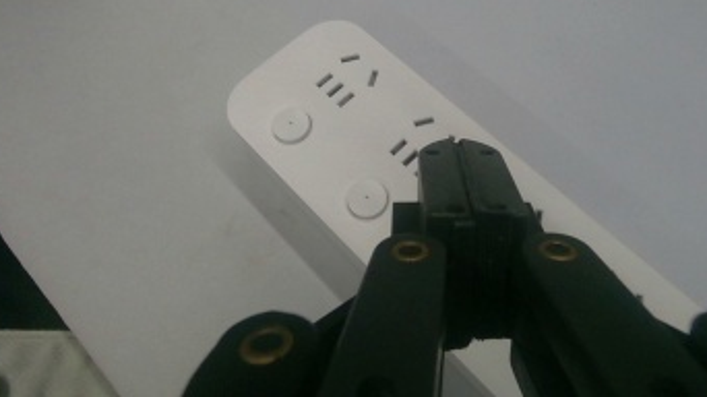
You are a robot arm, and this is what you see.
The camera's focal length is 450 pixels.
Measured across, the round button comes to 0.015m.
